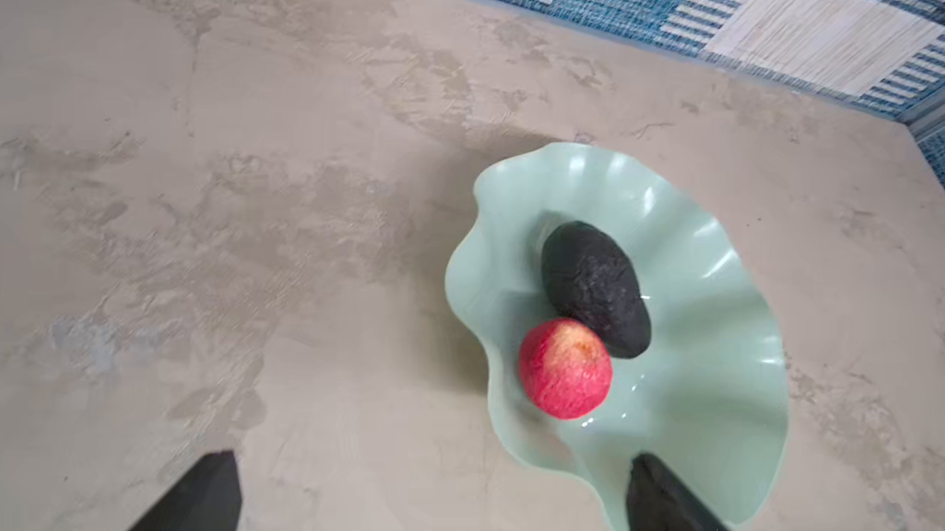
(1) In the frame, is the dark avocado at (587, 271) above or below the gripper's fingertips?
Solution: above
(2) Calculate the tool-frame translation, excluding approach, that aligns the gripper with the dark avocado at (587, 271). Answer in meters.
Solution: 0.103 m right and 0.092 m down
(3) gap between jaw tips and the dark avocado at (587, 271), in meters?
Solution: 0.243 m
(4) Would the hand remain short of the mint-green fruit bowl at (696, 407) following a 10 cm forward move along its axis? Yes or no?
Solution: yes
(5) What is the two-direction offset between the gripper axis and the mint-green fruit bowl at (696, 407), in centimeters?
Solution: 17.8 cm right and 17.4 cm down
